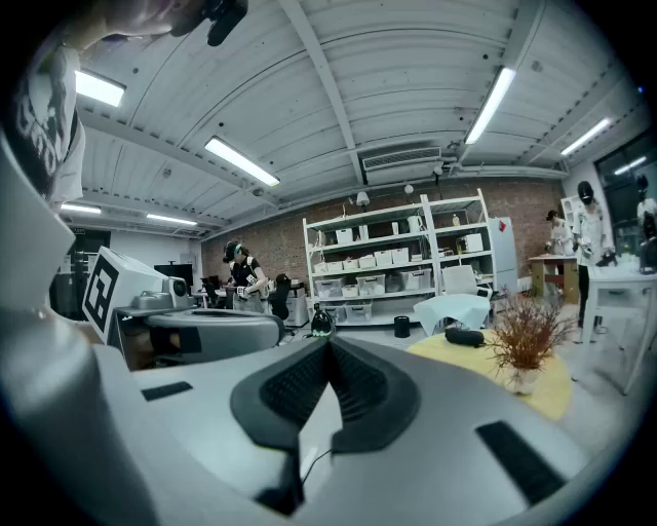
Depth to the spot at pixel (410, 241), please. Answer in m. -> approx. 2.68 m
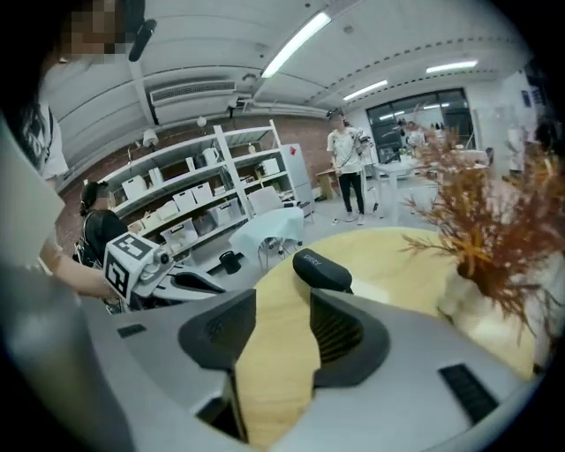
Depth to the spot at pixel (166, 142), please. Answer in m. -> approx. 1.64 m
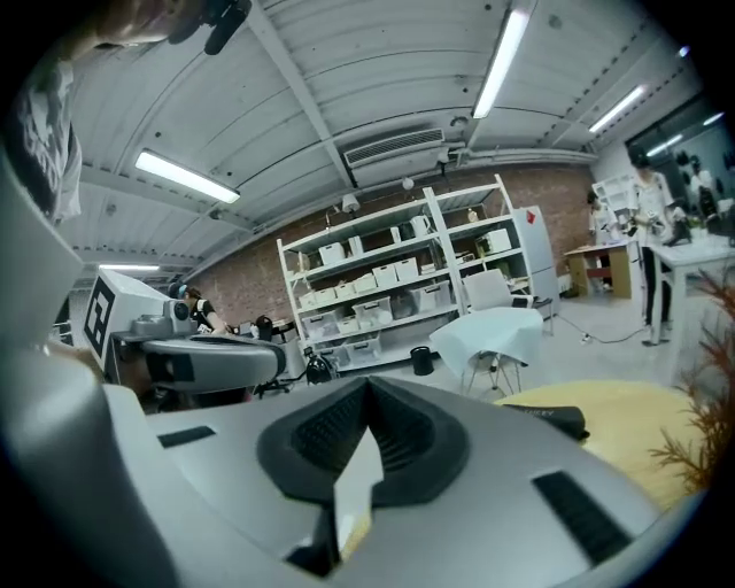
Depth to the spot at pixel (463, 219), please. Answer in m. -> approx. 2.32 m
